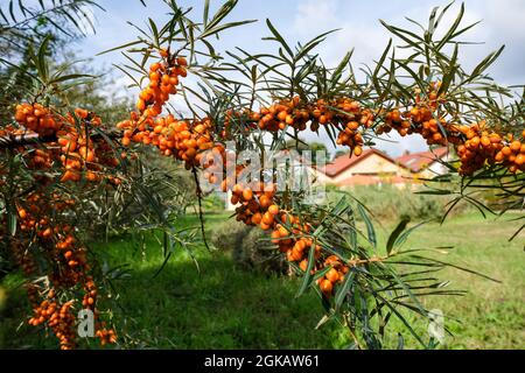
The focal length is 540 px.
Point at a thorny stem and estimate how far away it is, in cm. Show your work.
Pixel: (200, 205)
Opposite edges: (194, 166), (208, 250)
Size in the image = sqrt((208 - 194)**2 + (250 - 166)**2) = 85 px
Real size ~ 13.2 cm
Distance from the camera = focal length * real size / size in the image = 540 * 13.2 / 85 = 83.9 cm
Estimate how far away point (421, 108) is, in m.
0.879
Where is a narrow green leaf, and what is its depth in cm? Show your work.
Pixel: (396, 234)
Opposite edges: (386, 253), (406, 218)
Size in the image = sqrt((406 - 386)**2 + (253 - 218)**2) = 40 px
Real size ~ 5.7 cm
Distance from the camera = focal length * real size / size in the image = 540 * 5.7 / 40 = 77.0 cm
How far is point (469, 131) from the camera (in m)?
0.871
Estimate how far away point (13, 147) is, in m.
0.924
